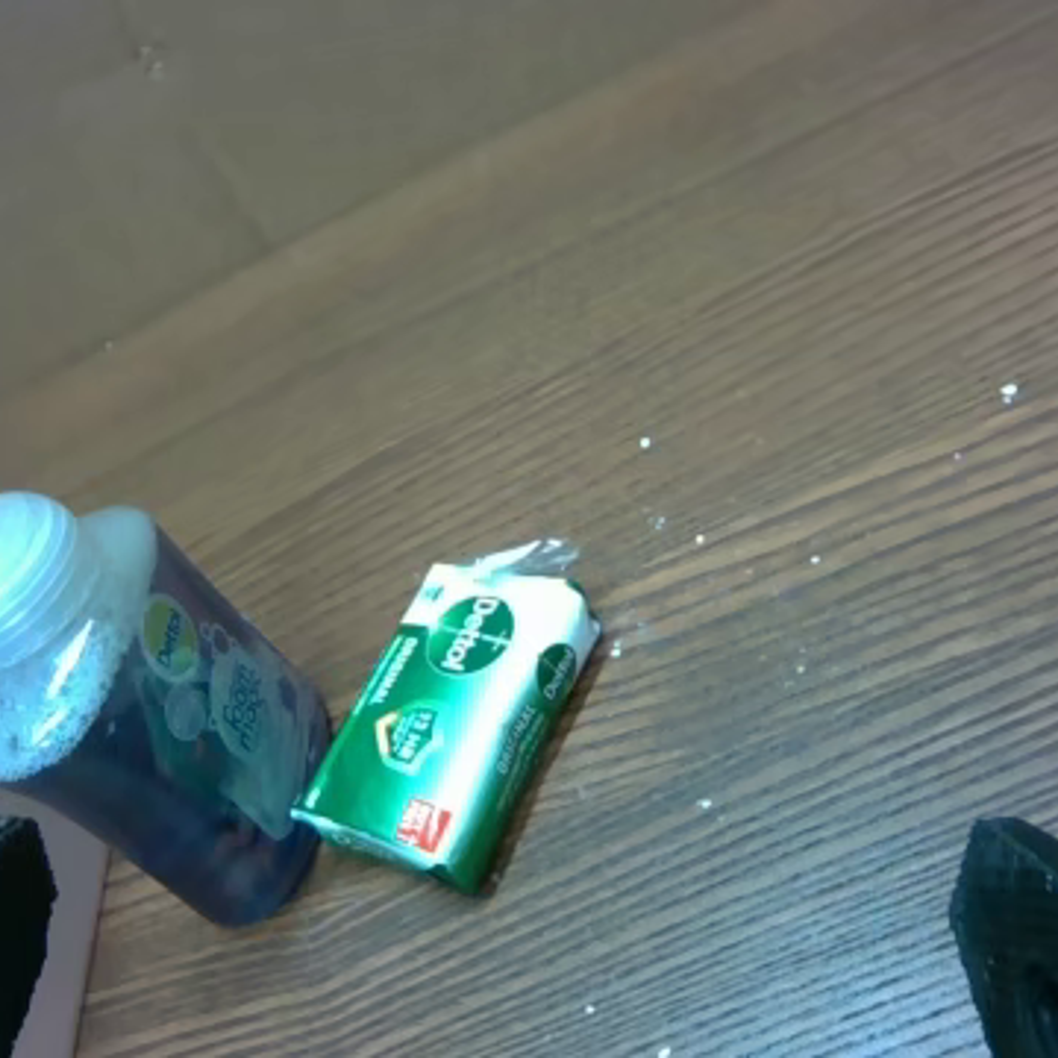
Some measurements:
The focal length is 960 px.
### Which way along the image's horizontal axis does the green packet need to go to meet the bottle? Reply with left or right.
left

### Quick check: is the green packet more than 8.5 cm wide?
no

